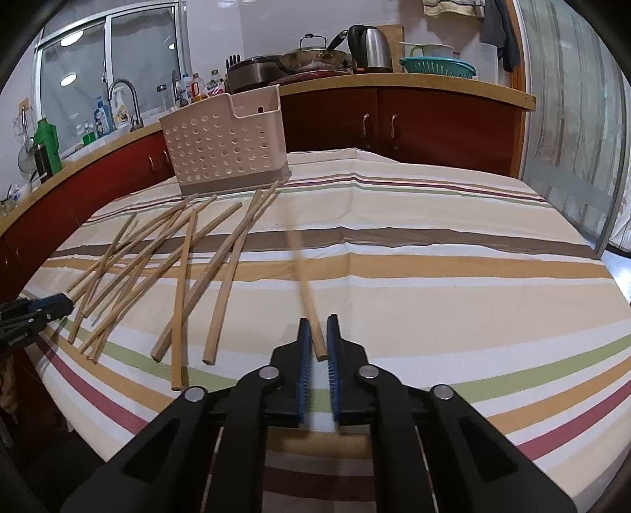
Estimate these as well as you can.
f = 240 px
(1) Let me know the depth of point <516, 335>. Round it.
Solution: Roughly 11 cm.
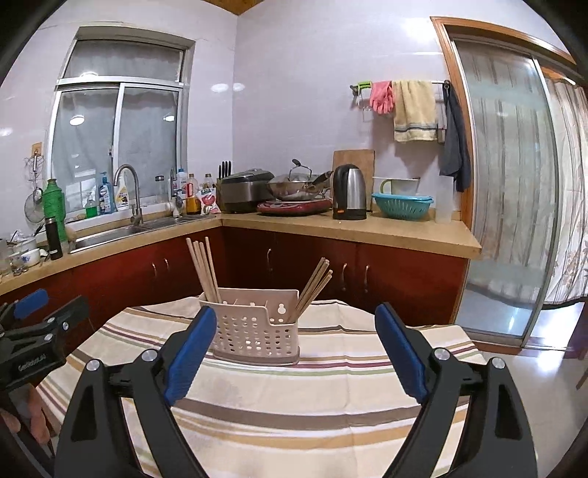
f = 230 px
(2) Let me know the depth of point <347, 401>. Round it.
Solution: Roughly 31 cm.
